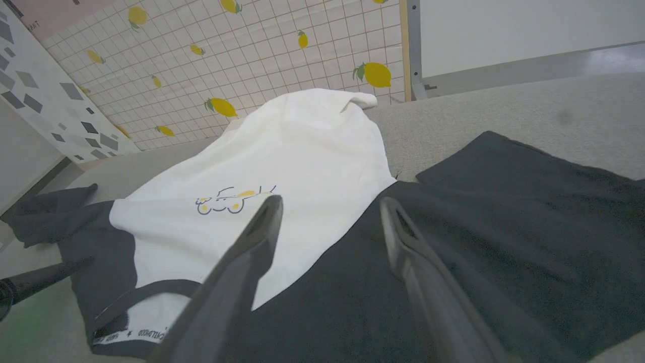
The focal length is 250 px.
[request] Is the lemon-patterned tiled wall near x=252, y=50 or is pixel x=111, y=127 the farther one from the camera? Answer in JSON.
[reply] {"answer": "pixel x=111, y=127"}
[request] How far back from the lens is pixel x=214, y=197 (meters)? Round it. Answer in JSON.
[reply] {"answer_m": 0.28}
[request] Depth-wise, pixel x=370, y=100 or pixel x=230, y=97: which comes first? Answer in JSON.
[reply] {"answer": "pixel x=370, y=100"}
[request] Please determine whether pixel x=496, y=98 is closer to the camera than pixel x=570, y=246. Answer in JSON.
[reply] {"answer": false}
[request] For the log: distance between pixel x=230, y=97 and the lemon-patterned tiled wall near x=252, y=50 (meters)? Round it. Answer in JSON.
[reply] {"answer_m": 0.21}
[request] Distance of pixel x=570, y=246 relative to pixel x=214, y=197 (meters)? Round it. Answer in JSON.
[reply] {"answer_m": 0.31}
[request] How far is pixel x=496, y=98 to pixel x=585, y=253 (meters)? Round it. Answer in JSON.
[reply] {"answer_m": 0.22}
